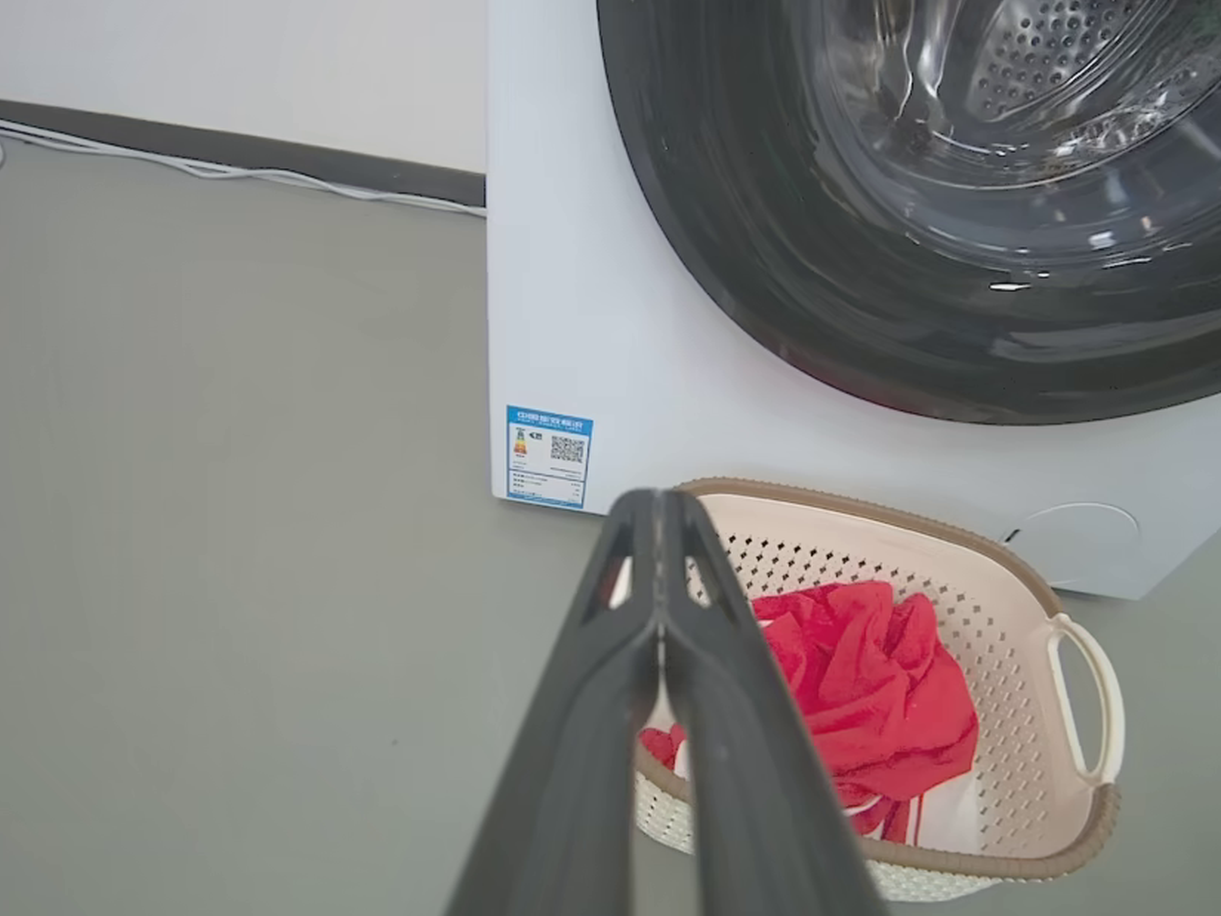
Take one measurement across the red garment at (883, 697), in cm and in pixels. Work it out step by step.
Real span: about 16.2 cm
Edge pixels: (832, 585), (926, 791)
Span in pixels = sqrt((926 - 832)^2 + (791 - 585)^2) = 226 px
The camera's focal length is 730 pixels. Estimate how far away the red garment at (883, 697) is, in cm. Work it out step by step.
Depth = focal length * real span / span in pixels = 730 * 16.2 / 226 = 52.3 cm
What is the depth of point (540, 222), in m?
0.446
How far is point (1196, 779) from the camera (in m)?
0.581
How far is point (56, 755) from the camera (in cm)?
45.8
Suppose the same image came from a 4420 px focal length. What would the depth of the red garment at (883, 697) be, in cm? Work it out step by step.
Depth = focal length * real span / span in pixels = 4420 * 16.2 / 226 = 316.8 cm
